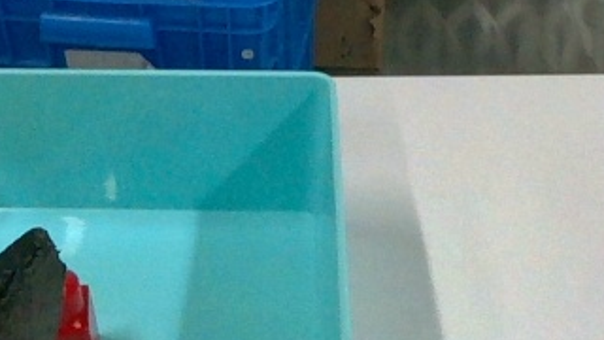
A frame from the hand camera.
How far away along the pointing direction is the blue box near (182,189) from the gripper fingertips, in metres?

About 0.295 metres.

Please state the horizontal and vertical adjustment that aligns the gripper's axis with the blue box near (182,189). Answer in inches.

Left: 3.5 inches and down: 9.2 inches.

